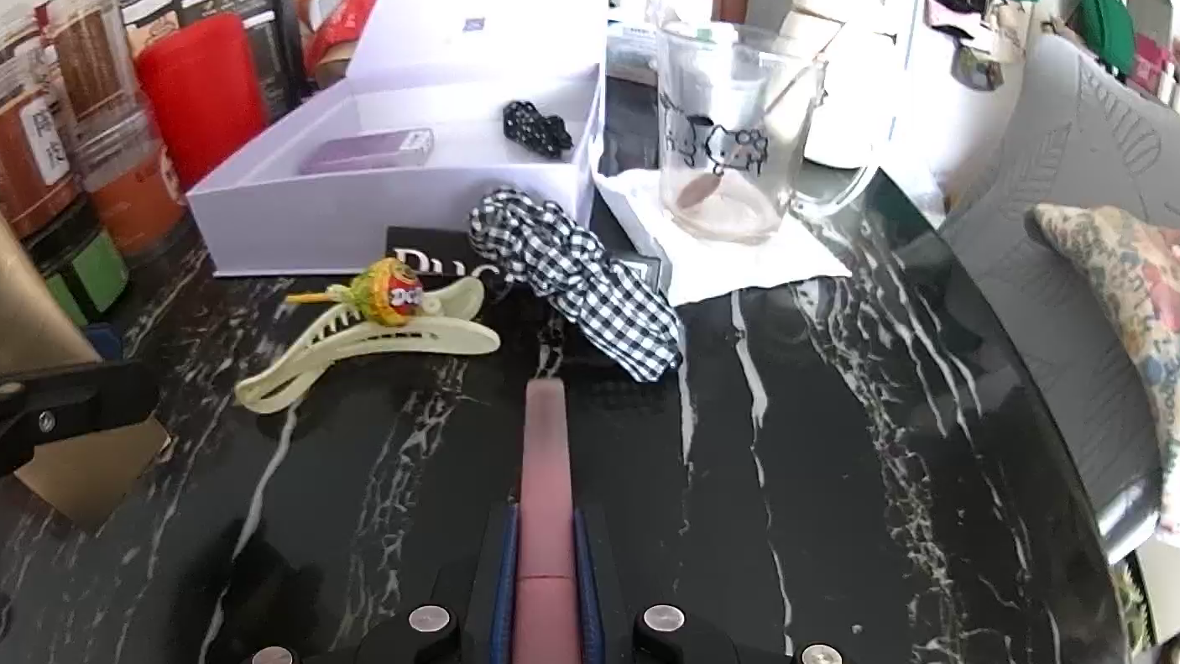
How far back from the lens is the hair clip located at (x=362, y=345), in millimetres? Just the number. 202
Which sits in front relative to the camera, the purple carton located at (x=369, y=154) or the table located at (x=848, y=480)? table
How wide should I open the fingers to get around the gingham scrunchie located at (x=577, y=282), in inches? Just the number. 1.1
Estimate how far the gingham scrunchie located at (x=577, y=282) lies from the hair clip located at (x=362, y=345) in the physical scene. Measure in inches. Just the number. 3.6
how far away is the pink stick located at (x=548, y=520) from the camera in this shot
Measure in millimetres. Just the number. 117
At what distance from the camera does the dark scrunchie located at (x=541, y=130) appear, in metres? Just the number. 0.315
